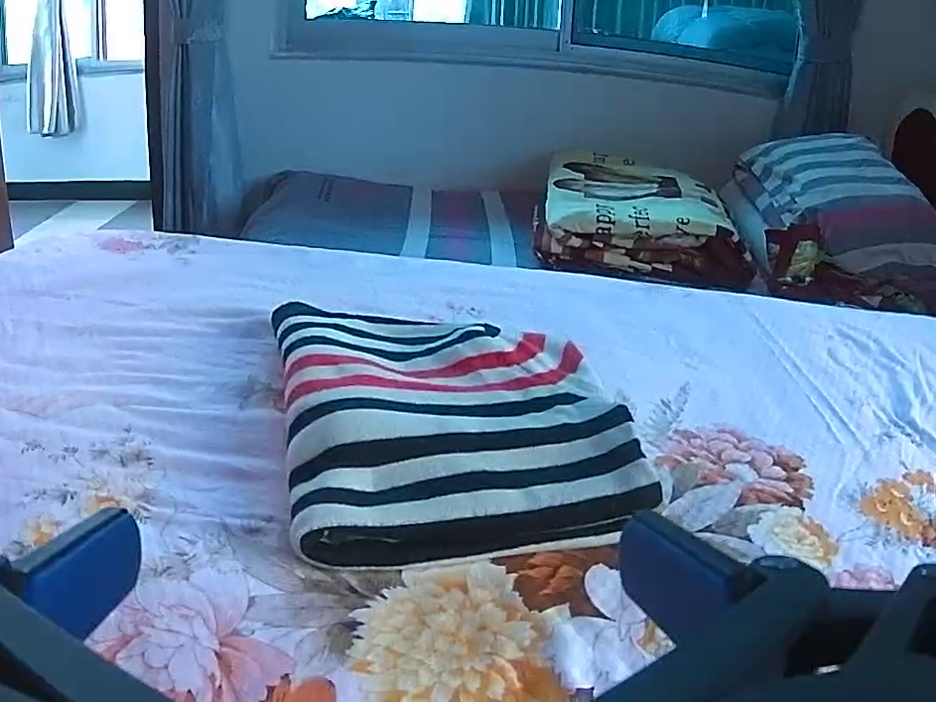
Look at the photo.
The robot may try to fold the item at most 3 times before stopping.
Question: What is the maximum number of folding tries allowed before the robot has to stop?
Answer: 3 tries

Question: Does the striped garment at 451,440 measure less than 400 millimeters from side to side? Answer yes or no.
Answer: yes

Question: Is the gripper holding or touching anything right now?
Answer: No, its jaws are open and not holding anything.

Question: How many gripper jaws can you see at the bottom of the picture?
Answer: Two

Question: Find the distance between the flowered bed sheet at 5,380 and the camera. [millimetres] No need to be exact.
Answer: 577 millimeters

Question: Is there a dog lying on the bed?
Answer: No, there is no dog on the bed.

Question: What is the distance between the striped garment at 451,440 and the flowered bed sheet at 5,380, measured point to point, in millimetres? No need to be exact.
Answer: 395 millimeters

